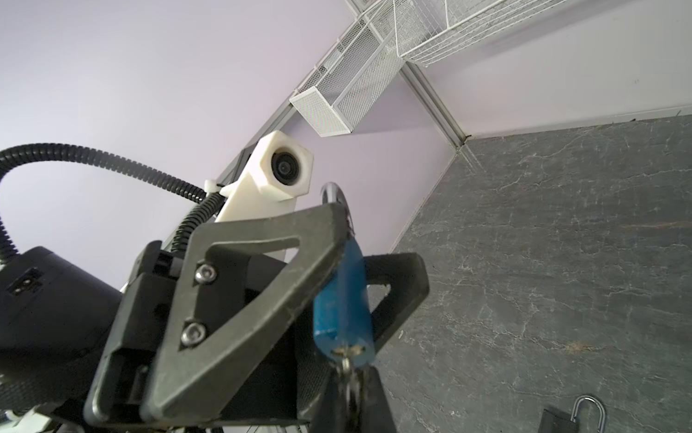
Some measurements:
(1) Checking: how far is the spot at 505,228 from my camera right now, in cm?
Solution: ~55.0 cm
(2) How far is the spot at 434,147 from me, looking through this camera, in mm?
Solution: ~843 mm
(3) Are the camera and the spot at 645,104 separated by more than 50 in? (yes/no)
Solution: no
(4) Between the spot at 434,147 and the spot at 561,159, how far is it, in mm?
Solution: ~333 mm
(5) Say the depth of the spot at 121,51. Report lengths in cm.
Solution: ~53.6 cm
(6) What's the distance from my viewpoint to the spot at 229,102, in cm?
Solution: ~61.5 cm
